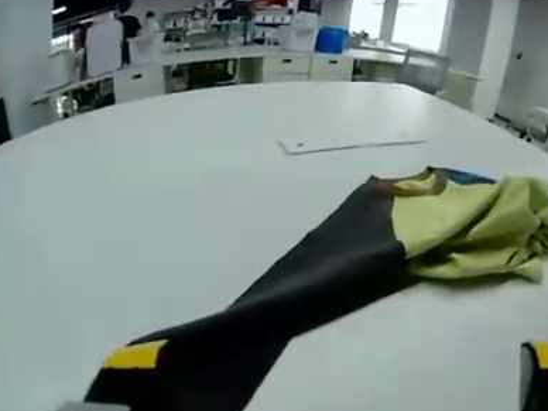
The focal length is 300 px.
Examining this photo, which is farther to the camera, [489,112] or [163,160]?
[489,112]

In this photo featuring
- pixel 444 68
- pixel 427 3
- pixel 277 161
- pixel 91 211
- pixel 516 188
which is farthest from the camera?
pixel 427 3

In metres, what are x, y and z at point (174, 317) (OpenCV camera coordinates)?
(-0.088, 0.090, 0.229)

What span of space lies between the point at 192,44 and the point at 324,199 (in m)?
3.778

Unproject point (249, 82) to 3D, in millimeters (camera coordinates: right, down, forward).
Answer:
(-273, -1132, 2612)

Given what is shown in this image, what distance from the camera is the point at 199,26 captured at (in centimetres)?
507.9

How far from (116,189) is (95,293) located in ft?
0.656

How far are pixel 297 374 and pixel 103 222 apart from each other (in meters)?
0.300

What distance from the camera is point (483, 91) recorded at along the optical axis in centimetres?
338.3

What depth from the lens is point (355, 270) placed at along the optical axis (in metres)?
0.232

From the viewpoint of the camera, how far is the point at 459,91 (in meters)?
3.056

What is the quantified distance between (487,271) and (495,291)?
24mm

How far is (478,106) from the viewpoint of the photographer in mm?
3507

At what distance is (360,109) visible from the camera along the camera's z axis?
2.384 feet

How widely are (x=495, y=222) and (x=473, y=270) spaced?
2.16 inches

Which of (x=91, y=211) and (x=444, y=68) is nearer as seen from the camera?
(x=91, y=211)

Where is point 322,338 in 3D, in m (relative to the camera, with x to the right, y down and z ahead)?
(0.034, 0.101, 0.208)

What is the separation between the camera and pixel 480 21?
9.553 feet

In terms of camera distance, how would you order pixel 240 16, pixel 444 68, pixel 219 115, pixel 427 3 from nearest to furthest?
1. pixel 219 115
2. pixel 444 68
3. pixel 427 3
4. pixel 240 16

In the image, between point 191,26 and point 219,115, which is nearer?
point 219,115

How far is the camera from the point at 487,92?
342.3 cm

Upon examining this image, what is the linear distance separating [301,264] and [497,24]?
191.22 inches

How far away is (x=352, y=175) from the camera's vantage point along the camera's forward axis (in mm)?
421
